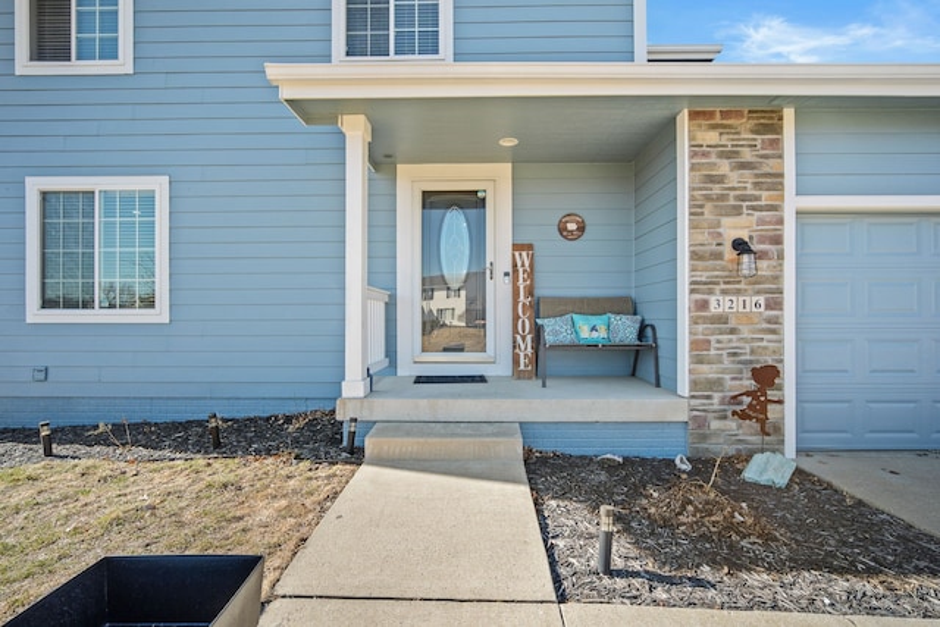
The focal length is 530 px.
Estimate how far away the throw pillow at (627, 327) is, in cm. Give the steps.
Edge pixels: (608, 323), (642, 323)
True size ≈ 31.3 cm
Size in the image = 642 - 608 = 34 px
Distance from the camera = focal length * true size / size in the image = 530 * 31.3 / 34 = 487.9 cm
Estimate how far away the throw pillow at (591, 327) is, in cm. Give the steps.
Edge pixels: (573, 328), (609, 328)
True size ≈ 34.1 cm
Size in the image = 609 - 573 = 36 px
Distance from the camera = focal length * true size / size in the image = 530 * 34.1 / 36 = 502.0 cm
